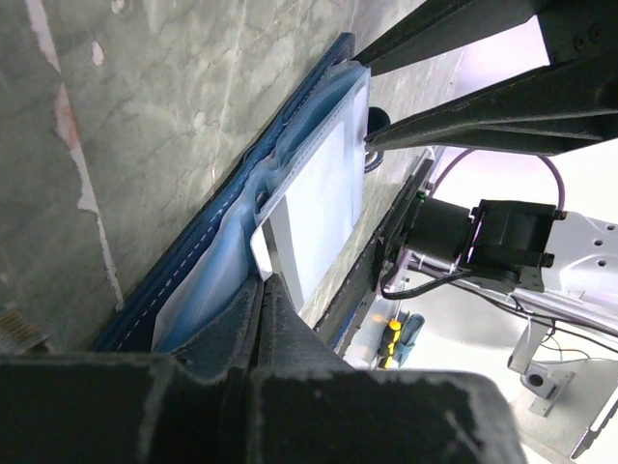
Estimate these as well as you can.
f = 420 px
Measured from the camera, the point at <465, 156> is 66.4 centimetres away.
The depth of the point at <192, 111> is 9.3 centimetres.
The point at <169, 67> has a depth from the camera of 8.2 centimetres.
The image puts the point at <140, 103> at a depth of 7.8 centimetres.
